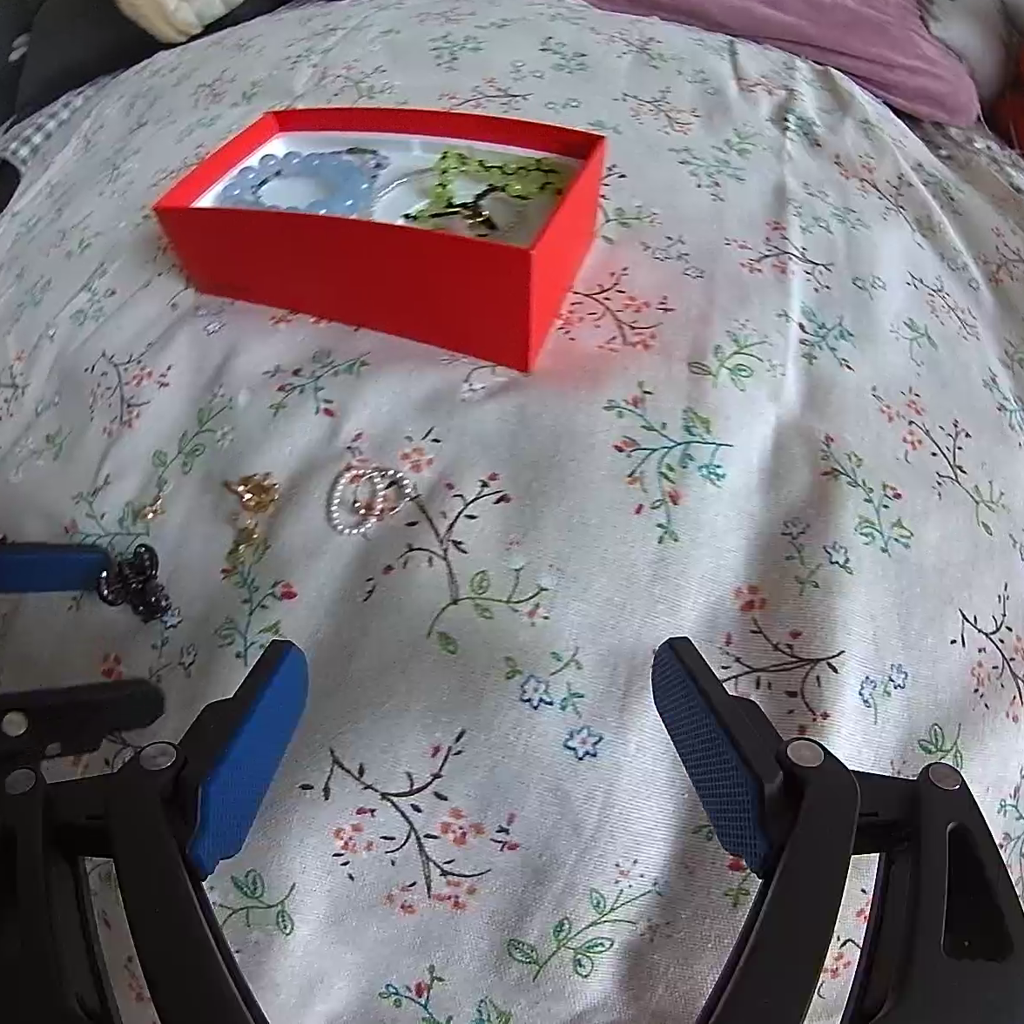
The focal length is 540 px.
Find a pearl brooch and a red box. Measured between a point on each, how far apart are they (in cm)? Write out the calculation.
Pearl brooch: pixel (367, 499), depth ≈ 16.9 cm
Red box: pixel (374, 275), depth ≈ 17.5 cm
Difference across the image ≈ 8.0 cm
Depth difference = 17.5 − 16.9 = 0.6 cm
Total distance = √(difference across the image² + depth difference²) = √(8.0² + 0.6²) = 8.0 cm
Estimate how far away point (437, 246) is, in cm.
15.4
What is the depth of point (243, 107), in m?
0.313
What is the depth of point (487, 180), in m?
0.190
